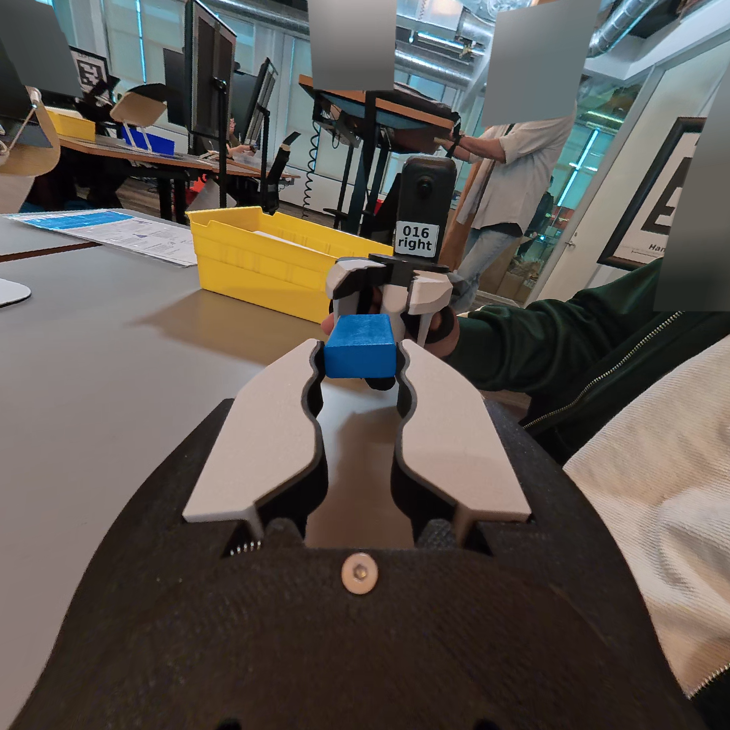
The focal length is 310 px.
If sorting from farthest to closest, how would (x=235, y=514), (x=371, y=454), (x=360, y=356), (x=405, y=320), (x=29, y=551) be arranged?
(x=371, y=454) → (x=405, y=320) → (x=29, y=551) → (x=360, y=356) → (x=235, y=514)

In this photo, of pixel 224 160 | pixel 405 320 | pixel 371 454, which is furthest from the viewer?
pixel 224 160

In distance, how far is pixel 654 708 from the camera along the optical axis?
4.0 centimetres

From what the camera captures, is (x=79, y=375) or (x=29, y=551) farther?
(x=79, y=375)

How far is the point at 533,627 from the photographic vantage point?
0.044m

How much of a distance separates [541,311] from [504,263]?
4.247 meters

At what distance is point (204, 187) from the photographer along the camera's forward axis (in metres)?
2.869

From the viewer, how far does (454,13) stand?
3.712 meters

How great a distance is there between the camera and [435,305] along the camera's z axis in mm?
182

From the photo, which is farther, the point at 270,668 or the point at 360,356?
the point at 360,356

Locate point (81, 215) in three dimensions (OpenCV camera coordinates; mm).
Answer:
(-543, -287, 587)

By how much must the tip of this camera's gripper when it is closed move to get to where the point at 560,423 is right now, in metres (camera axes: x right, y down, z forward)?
(0.224, 0.076, 0.204)

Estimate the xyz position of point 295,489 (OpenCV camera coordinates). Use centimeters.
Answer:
(-1.5, 2.8, 6.8)

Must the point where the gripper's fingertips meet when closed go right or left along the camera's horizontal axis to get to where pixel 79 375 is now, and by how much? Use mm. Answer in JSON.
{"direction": "left", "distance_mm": 235}

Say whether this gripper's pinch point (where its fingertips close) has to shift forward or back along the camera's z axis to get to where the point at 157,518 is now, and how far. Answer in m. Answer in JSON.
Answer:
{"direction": "back", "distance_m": 0.082}

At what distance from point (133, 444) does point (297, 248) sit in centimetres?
27.9

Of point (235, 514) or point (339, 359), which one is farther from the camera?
point (339, 359)

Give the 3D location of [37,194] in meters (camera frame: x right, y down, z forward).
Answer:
(-2.019, -1.050, 1.886)

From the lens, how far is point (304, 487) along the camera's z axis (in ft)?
0.228

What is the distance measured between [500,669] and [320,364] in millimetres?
97

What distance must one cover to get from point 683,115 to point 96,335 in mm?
3933

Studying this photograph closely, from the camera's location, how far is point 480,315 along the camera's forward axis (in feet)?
1.178

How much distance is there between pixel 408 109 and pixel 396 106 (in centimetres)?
5.6

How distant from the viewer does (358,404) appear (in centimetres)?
31.3

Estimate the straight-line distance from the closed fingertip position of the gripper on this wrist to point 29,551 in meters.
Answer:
0.191

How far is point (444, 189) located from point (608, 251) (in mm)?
772

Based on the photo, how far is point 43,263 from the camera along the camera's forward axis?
15.70 inches
